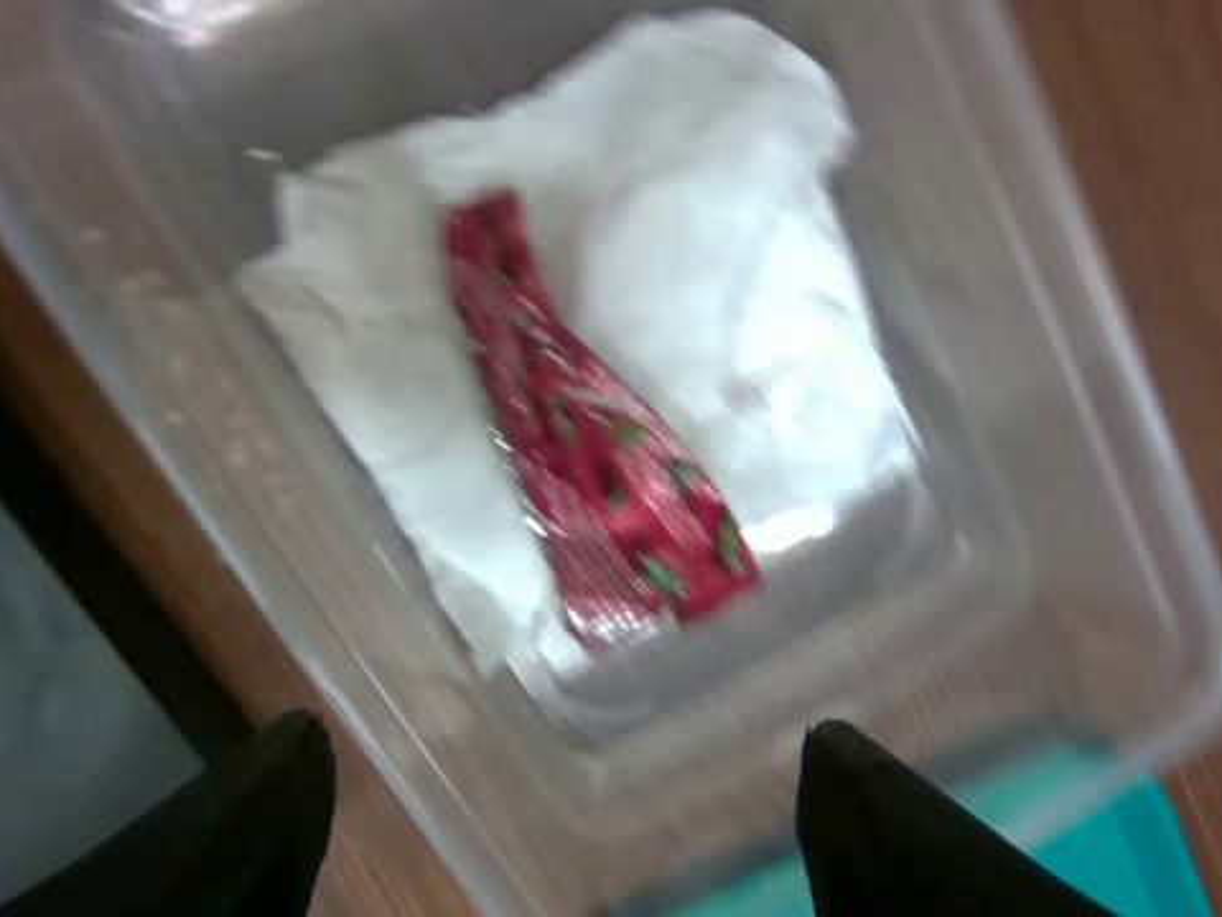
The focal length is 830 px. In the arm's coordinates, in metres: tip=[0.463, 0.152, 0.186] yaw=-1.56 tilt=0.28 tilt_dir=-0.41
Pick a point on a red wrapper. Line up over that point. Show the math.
Red wrapper: pixel (650, 559)
Where the gripper would land: (507, 480)
Error right in the picture ≈ 0.041 m
Error up in the picture ≈ -0.021 m
Picture right, in the arm's axes = (cos(yaw), sin(yaw)) = (cos(-1.56), sin(-1.56)) = (0.011, -1.000)
Picture up, in the arm's axes = (-sin(yaw), cos(yaw)) = (1.000, 0.011)
Move = error right × picture right + error up × picture up = 0.041 × (0.011, -1.000) + (-0.021) × (1.000, 0.011) = (-0.021, -0.041) m
New position = tip + move = (0.463, 0.152) + (-0.021, -0.041) = (0.442, 0.111) m
Distance to move = √((-0.021)² + (-0.041)²) = 0.046 m
Lined up to begin with (within 0.02 m)? 0.046 ≥ 0.02, so no
